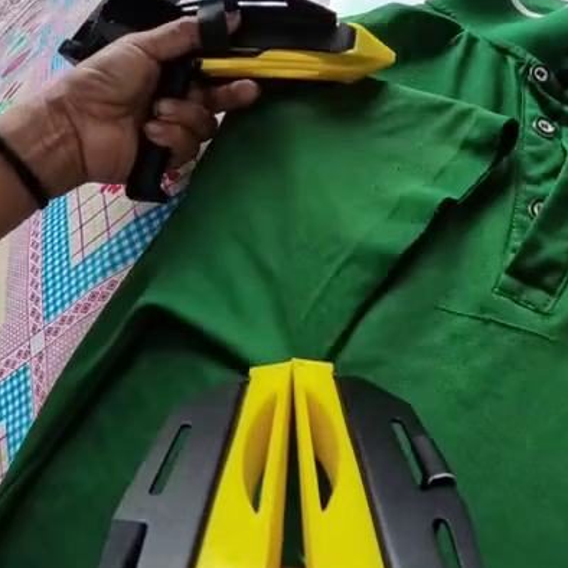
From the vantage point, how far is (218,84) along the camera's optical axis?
0.291 m

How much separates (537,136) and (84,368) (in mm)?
361

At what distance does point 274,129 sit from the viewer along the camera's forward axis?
29.5 centimetres

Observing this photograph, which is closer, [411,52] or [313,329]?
[313,329]

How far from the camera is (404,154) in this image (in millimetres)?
252

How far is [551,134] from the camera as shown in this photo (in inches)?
9.76

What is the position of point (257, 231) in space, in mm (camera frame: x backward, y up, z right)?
(-261, 34, -17)

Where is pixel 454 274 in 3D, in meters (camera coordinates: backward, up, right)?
(-0.220, 0.008, 0.096)

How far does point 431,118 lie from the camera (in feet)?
0.829

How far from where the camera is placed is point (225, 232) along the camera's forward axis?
27.2cm

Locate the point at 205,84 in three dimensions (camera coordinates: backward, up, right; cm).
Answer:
(-28.9, 15.0, -5.7)

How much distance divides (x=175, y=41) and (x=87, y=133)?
0.083 meters

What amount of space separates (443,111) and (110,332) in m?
0.272

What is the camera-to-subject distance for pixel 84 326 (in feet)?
1.123

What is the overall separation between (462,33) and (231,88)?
0.198 meters

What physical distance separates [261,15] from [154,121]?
107 mm

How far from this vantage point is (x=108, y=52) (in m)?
0.240

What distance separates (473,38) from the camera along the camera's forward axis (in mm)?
297

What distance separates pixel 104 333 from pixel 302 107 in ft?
0.716
